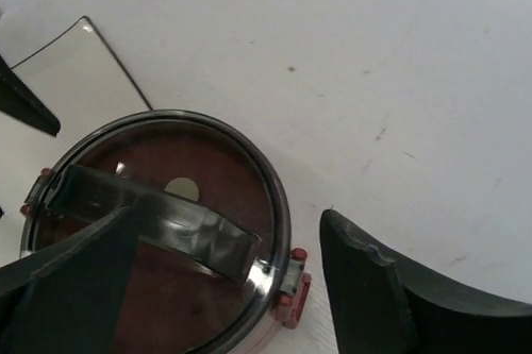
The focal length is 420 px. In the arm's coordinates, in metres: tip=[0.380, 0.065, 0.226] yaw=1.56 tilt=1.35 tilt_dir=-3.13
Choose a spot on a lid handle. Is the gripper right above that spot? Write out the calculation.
Lid handle: at (177, 224)
Where the gripper would land: (240, 251)
Gap right in the image ≈ -0.026 m
Gap up in the image ≈ 0.009 m
Image right, in the arm's axes = (cos(yaw), sin(yaw)) = (cos(1.56), sin(1.56)) = (0.011, 1.000)
Image up, in the arm's axes = (-sin(yaw), cos(yaw)) = (-1.000, 0.011)
Move = gap right × image right + gap up × image up = -0.026 × (0.011, 1.000) + 0.009 × (-1.000, 0.011) = (-0.009, -0.026) m
Goal = tip + move = (0.380, 0.065) + (-0.009, -0.026) = (0.371, 0.039) m
Distance to move = √((-0.009)² + (-0.026)²) = 0.028 m
Lined up (within 0.02 m)? 0.028 ≥ 0.02, so no
